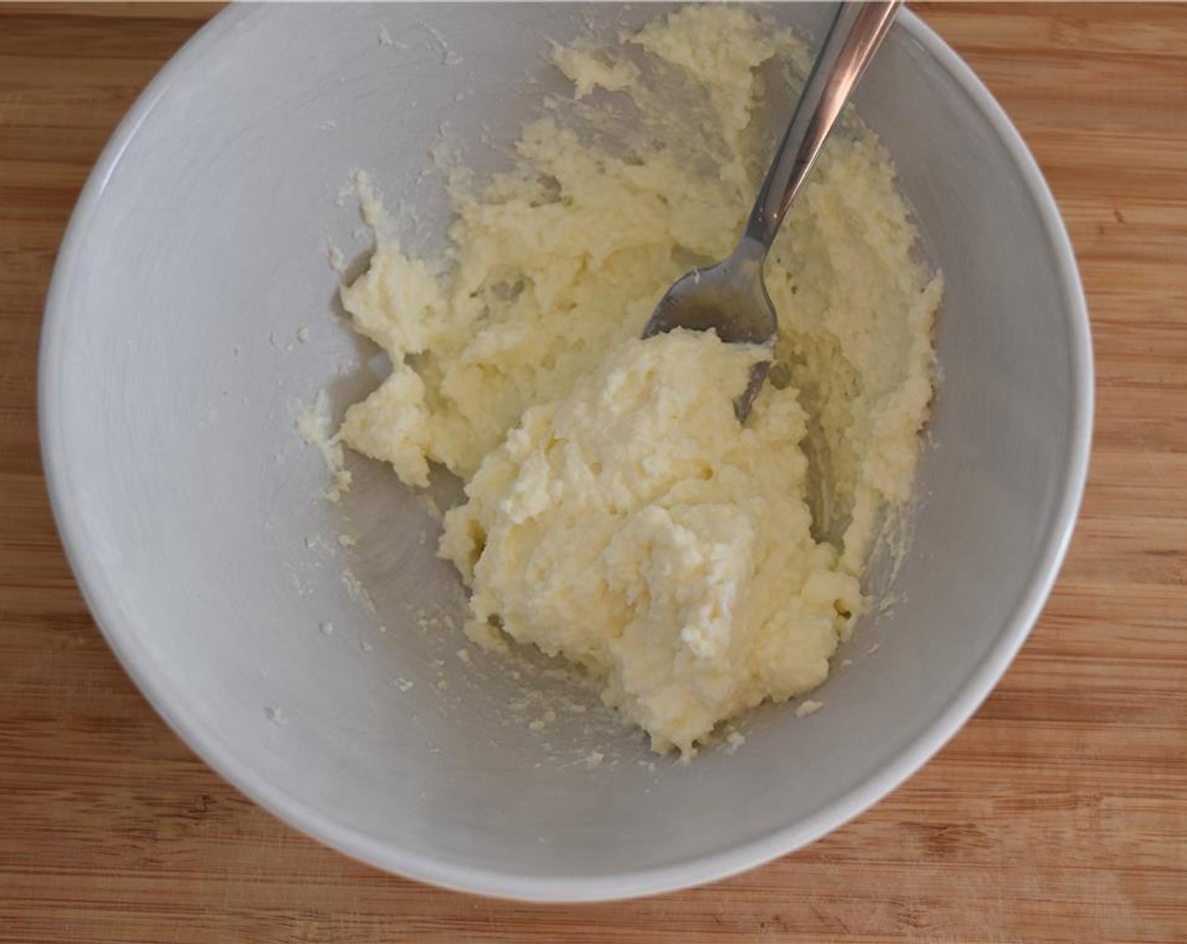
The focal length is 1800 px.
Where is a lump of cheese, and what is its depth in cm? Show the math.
Pixel: (659, 540)
Edge pixels: (541, 405), (791, 694)
Apparent size = √((791 − 541)² + (694 − 405)²) = 382 px
Physical size ≈ 7.5 cm
Distance = focal length × physical size / apparent size = 1800 × 7.5 / 382 = 35.3 cm
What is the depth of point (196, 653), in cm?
32.5
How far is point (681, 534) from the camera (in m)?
0.337
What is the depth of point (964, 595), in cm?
31.8
